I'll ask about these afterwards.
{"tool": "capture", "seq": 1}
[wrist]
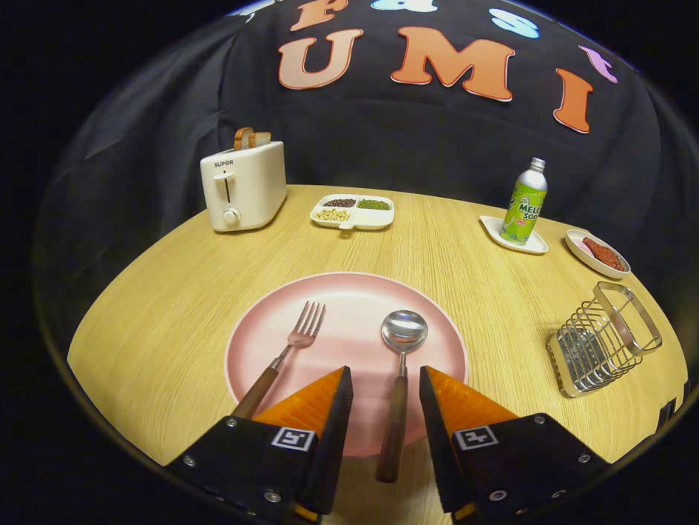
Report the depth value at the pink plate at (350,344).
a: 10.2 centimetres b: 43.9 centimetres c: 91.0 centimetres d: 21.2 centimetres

d

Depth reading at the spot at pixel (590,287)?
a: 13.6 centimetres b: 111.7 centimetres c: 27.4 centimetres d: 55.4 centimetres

c

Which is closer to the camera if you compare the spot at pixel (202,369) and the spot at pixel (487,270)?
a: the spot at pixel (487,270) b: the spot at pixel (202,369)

b

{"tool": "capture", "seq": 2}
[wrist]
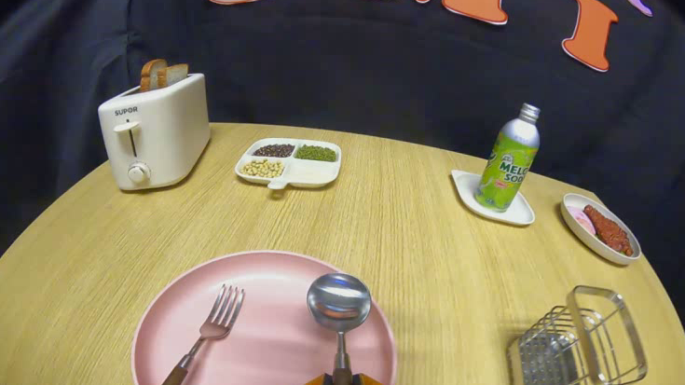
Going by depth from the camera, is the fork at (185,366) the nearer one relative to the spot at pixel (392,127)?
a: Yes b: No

a

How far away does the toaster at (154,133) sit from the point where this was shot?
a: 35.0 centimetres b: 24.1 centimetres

a

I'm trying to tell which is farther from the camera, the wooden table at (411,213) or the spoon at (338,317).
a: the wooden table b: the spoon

a

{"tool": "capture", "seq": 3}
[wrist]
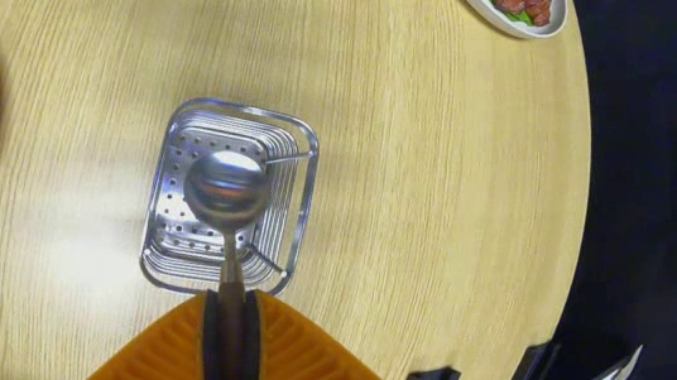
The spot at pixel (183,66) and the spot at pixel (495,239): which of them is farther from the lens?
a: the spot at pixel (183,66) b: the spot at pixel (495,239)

b

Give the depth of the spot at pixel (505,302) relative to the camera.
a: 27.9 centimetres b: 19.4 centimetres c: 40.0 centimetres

c

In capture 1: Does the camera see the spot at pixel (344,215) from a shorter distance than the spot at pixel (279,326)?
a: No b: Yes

a

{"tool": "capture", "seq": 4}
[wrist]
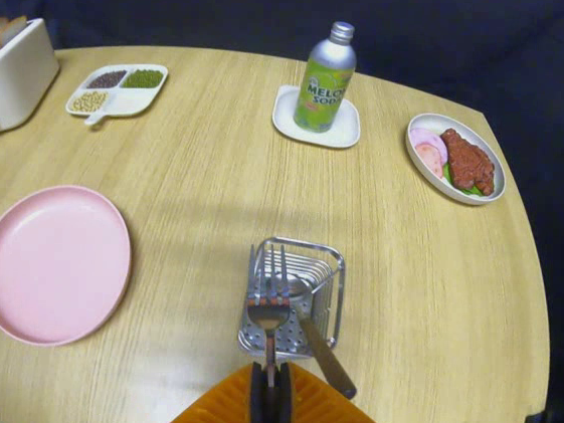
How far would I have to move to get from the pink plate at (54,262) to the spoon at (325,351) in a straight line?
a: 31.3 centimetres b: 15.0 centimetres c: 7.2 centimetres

a

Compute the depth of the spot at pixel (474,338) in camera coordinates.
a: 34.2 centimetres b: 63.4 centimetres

a

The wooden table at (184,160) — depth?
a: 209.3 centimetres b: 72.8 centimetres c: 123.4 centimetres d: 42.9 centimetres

d

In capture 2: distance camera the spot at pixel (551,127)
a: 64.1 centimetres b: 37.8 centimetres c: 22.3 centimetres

a

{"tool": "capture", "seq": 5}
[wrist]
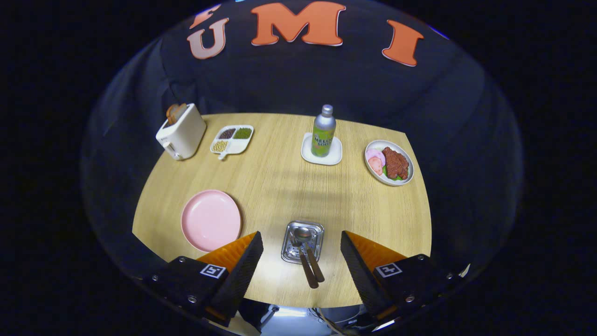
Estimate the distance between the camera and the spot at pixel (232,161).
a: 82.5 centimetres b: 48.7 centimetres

b

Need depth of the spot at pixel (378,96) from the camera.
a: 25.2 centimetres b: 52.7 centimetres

b

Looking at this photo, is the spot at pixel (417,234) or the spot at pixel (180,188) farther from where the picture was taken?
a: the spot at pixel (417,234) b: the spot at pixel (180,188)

b

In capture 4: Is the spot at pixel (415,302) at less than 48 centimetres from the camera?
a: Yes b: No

a

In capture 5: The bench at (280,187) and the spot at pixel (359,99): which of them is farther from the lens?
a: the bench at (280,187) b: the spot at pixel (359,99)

b

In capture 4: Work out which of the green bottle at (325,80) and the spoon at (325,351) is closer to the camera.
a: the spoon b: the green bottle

a

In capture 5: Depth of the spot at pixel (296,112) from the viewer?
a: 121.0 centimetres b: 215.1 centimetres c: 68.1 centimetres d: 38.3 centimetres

c

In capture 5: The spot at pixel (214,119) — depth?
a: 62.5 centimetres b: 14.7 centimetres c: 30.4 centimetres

a

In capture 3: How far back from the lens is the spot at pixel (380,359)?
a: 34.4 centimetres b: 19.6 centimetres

a

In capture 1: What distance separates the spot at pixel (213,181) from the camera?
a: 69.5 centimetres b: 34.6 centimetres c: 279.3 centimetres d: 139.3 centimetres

b

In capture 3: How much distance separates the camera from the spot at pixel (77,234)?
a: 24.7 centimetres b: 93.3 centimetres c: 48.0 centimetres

a

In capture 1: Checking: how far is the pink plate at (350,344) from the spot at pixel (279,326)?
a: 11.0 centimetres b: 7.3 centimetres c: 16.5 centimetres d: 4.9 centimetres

b

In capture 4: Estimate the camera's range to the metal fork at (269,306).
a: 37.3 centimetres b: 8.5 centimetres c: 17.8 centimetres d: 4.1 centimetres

c

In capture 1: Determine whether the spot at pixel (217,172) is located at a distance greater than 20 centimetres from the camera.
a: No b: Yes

b

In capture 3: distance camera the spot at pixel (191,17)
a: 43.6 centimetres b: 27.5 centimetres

b

